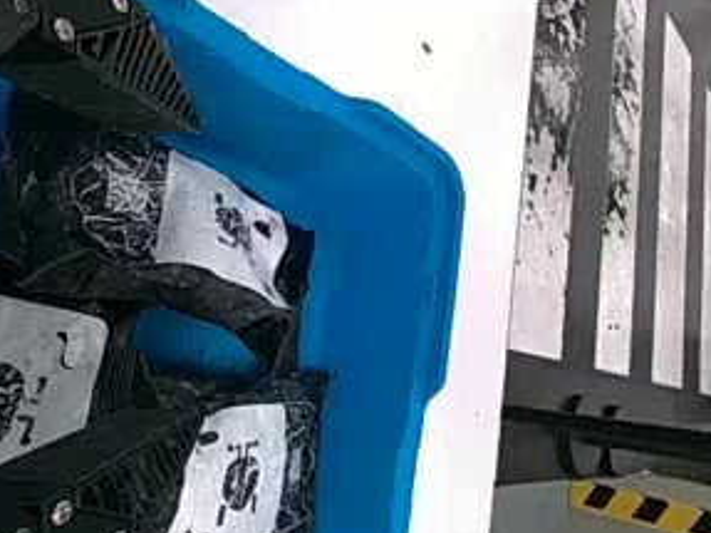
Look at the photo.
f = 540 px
Estimate how far from the lens the packet located at <120, 202> is. Round it.
Answer:
19 cm
camera to the spot at <300, 373> distance pls
Round it.
Answer:
27 cm
I'd like the distance from the camera to the spot at <362, 16>. Round it.
Answer:
34 cm
Figure out whether the spot at <286, 368> or the spot at <709, 417> is nearer the camera.
Answer:
the spot at <286, 368>
camera to the spot at <276, 122> distance pls
Round it.
Answer:
24 cm
I need the actual distance from the packet located at <120, 202> to the spot at <286, 368>, not the on-screen one. Round it.
Answer:
11 cm
What is the direct line distance between the spot at <610, 482> and the spot at <362, 16>? Round it.
Answer:
236 cm
What depth does the camera see the spot at <558, 442> at? Round it.
Answer:
204 cm
